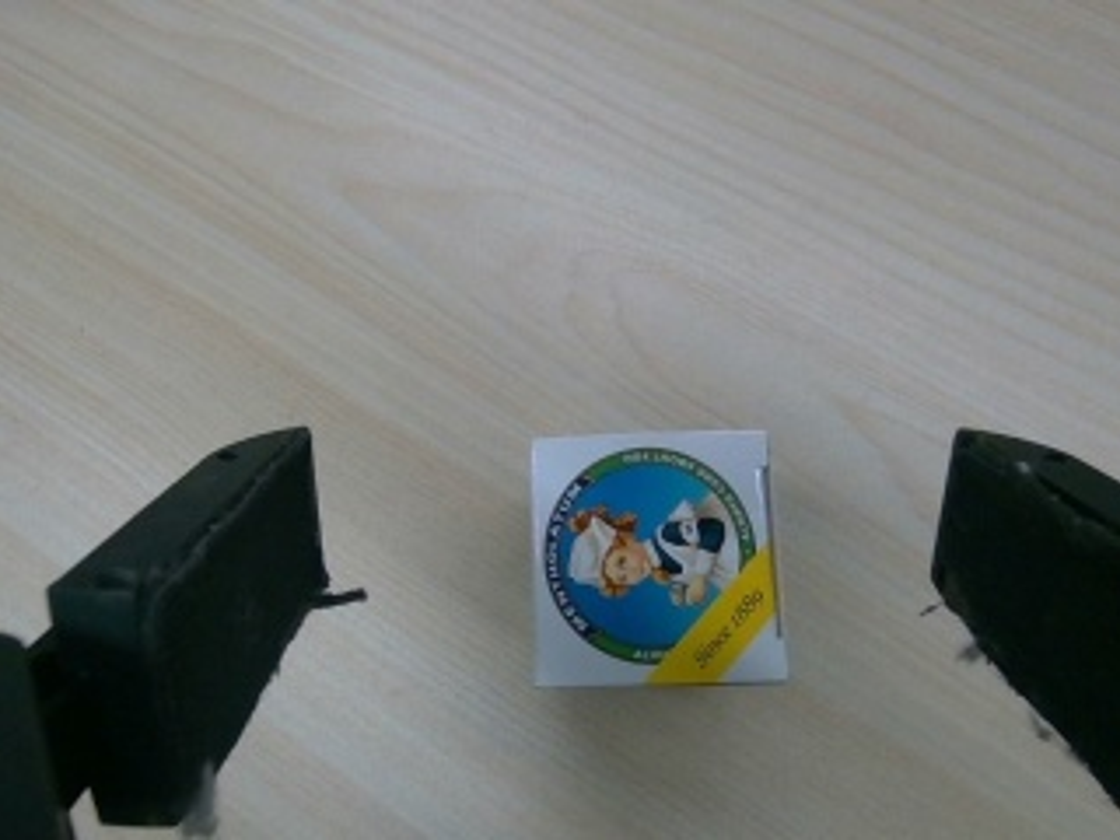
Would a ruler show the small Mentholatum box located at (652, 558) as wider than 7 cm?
nope
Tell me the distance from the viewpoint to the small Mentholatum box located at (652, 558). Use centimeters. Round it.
It's roughly 13 cm from the lens.
